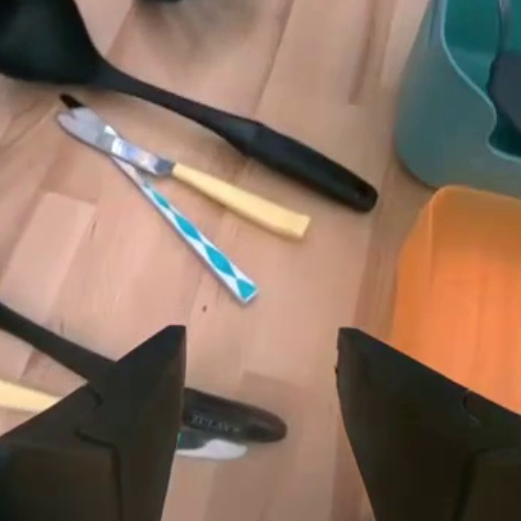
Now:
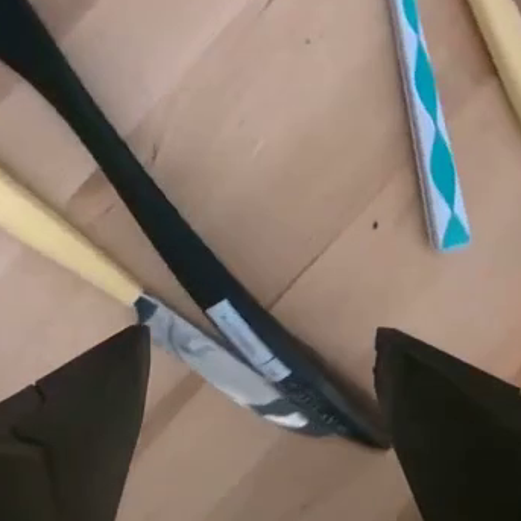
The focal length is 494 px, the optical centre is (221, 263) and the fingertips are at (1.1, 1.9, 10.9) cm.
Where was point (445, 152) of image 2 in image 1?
[217, 253]
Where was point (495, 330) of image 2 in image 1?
[313, 332]
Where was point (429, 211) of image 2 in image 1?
[226, 285]
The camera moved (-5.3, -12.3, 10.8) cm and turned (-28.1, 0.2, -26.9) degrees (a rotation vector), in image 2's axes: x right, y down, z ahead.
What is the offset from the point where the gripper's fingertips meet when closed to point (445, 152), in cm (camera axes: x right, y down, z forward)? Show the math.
Match in image 1: (217, 253)
Lens distortion: small
Without the rotation = (217, 253) rotated by (28.1, -0.2, 26.9) degrees = (283, -5)
Disparity in x = 283 - 445 = -162 px
Pixels from centre = 283 - 221 = 62 px
Depth = (focal length * move right - pixels from centre * move ahead) / disparity = (494 * (-5.3) - 62 * 10.8) / (-162) = (-2618.2 - 669.6) / (-162) = -3287.8 / (-162) = 20.3 cm
Right of the camera = (x - centre x) * depth / focal length = (445 - 221) * 20.3 / 494 = 9.2 cm
Down from the camera = (y - centre y) * depth / focal length = (152 - 263) * 20.3 / 494 = -4.6 cm
Offset = (right, down, depth) - fingertips = (9.2, -4.6, 20.3) - (1.1, 1.9, 10.9) = (8.1, -6.5, 9.4) cm
Between the fingers? no
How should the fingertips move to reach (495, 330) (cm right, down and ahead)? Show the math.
Match in image 1: (313, 332)
Lens distortion: small
Without the rotation = (313, 332) rotated by (28.1, -0.2, 26.9) degrees = (330, 128)
Disparity in y = 128 - 330 = -202 px
Pixels from centre = 128 - 263 = -135 px
Depth = (focal length * move down - pixels from centre * move ahead) / disparity = (494 * (-12.3) - (-135) * 10.8) / (-202) = (-6076.2 - (-1458)) / (-202) = -4618.2 / (-202) = 22.9 cm
Right of the camera = (x - centre x) * depth / focal length = (495 - 221) * 22.9 / 494 = 12.7 cm
Down from the camera = (y - centre y) * depth / focal length = (330 - 263) * 22.9 / 494 = 3.1 cm
Offset = (right, down, depth) - fingertips = (12.7, 3.1, 22.9) - (1.1, 1.9, 10.9) = (11.6, 1.2, 12.0) cm
Between the fingers? no
